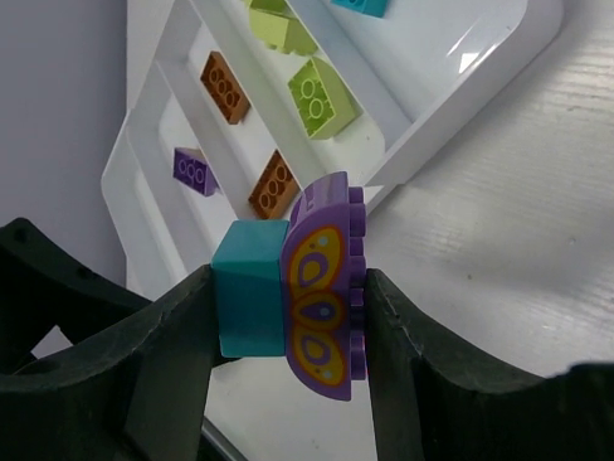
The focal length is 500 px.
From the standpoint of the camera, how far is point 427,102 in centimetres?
29.5

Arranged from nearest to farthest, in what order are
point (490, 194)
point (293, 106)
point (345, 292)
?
point (345, 292)
point (490, 194)
point (293, 106)

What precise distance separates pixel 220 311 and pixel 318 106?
0.225 metres

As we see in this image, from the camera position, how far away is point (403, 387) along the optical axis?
0.080 m

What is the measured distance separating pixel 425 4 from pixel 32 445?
0.298 m

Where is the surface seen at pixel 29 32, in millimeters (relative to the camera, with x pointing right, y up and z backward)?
(-325, 232, -568)

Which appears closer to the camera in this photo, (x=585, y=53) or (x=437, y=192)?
(x=585, y=53)

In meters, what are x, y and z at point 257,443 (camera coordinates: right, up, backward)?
(-0.050, -0.212, -0.496)

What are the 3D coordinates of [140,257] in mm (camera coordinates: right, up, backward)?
(-194, -31, -577)

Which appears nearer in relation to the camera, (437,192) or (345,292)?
(345,292)

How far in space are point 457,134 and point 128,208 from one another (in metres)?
0.437

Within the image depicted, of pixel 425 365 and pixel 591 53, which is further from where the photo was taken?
pixel 591 53

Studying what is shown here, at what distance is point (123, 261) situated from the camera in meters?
0.731

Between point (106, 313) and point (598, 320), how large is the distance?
0.768 ft

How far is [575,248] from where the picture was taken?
0.247 m

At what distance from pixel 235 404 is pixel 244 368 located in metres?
0.051

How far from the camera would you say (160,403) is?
0.299 ft

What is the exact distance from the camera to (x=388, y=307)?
10.8 cm

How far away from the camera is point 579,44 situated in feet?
0.761

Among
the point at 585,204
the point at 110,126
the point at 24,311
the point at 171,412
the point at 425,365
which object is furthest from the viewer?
the point at 110,126

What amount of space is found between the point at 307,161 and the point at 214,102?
131 mm

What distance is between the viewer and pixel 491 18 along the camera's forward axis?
25.8 centimetres

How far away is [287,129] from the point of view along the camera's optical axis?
37.2cm
